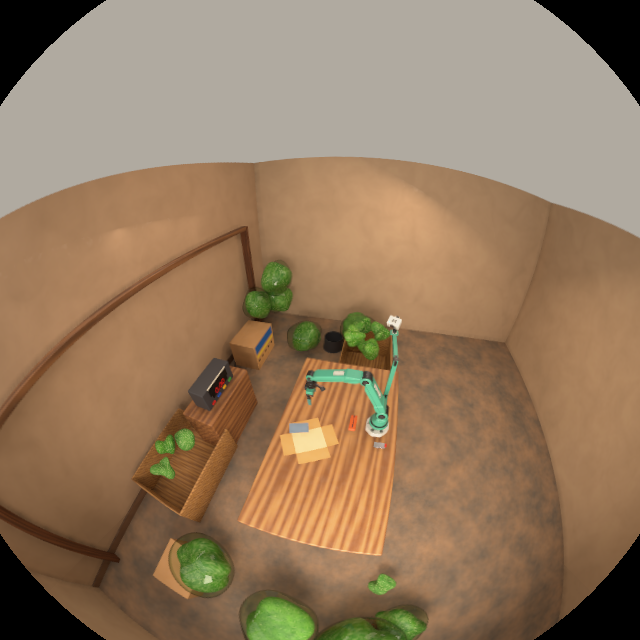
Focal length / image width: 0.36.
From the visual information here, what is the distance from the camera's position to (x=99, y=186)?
0.898 m

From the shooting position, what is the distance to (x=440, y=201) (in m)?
2.511

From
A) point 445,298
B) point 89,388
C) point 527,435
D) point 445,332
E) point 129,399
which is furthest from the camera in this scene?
point 445,332

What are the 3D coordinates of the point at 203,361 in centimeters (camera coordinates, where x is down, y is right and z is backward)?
(49.9, -140.0, -251.9)

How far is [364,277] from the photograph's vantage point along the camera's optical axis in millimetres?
3429

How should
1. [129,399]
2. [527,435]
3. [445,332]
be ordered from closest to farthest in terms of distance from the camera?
1. [129,399]
2. [527,435]
3. [445,332]

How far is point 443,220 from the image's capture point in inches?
103.93

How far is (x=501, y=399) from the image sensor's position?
2363mm

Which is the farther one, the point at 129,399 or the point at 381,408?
the point at 129,399

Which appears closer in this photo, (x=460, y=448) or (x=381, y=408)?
(x=381, y=408)

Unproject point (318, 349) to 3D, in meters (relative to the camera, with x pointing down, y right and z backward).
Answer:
(0.430, -0.022, -3.364)

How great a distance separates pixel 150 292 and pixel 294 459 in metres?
1.788

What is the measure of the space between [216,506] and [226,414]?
3.091ft

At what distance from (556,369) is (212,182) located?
15.832 ft

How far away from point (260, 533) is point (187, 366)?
185.4 centimetres

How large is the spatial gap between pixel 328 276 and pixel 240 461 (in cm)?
281.7

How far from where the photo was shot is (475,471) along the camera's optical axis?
5.462 ft

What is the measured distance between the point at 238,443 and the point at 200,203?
2.577 meters

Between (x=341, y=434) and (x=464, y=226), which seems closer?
(x=341, y=434)

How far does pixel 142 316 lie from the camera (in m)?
1.589

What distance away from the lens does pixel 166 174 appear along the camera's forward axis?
58.00 inches

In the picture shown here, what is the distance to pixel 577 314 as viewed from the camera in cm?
154.3

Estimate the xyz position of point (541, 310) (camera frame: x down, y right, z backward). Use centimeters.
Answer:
(-14.1, 328.2, -232.2)
